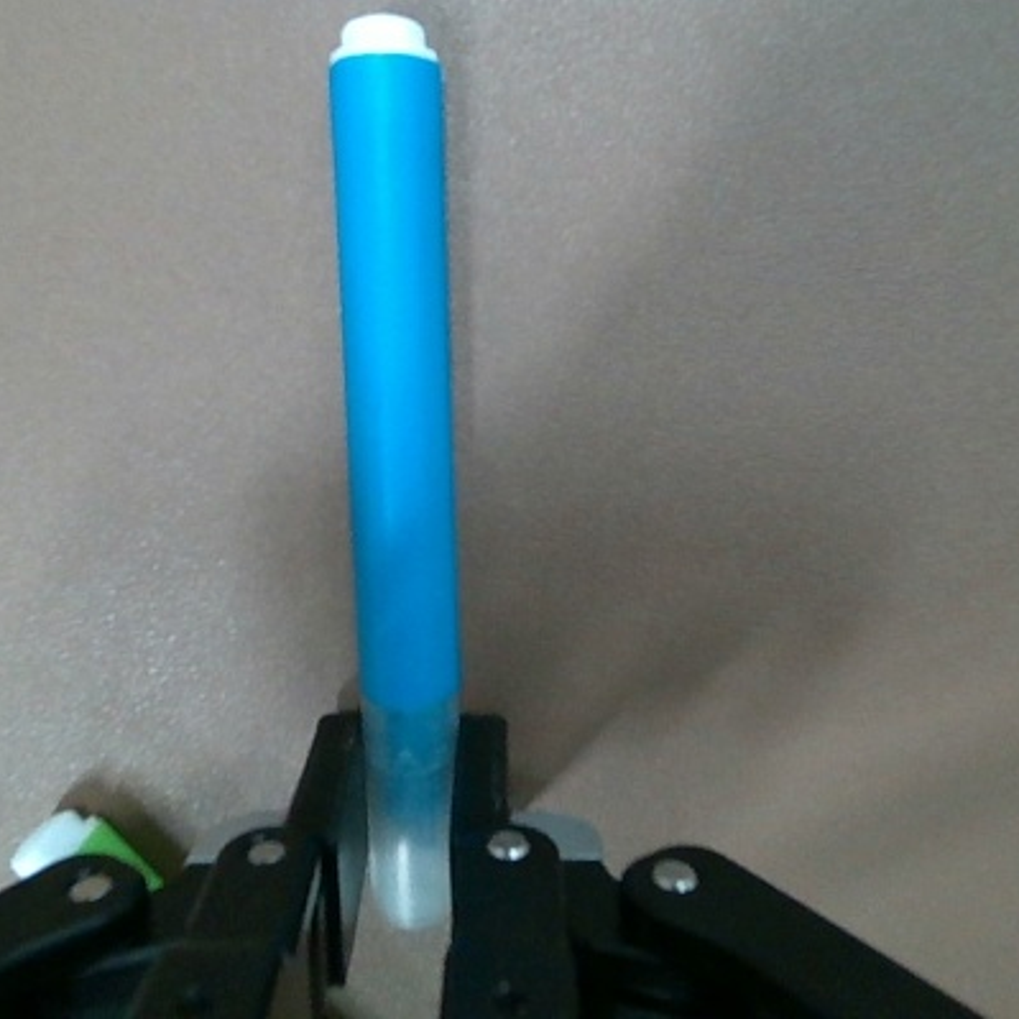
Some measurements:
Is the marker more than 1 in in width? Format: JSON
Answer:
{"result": false}
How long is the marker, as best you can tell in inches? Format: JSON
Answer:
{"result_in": 5}
